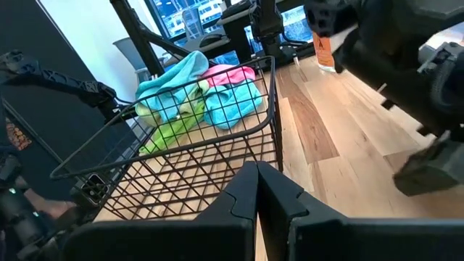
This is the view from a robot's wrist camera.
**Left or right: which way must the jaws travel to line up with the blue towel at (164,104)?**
That's left.

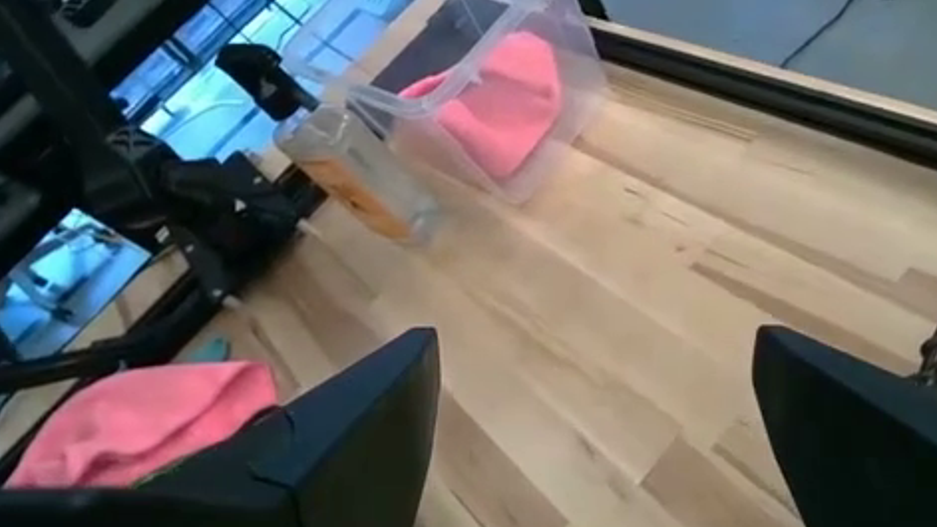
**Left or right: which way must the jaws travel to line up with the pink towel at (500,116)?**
That's left.

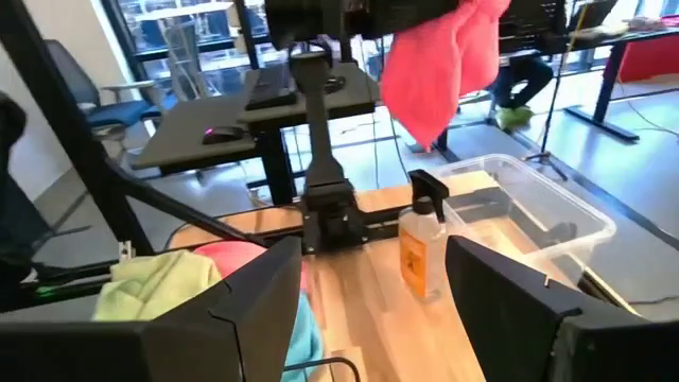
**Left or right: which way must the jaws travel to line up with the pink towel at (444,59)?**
That's right.

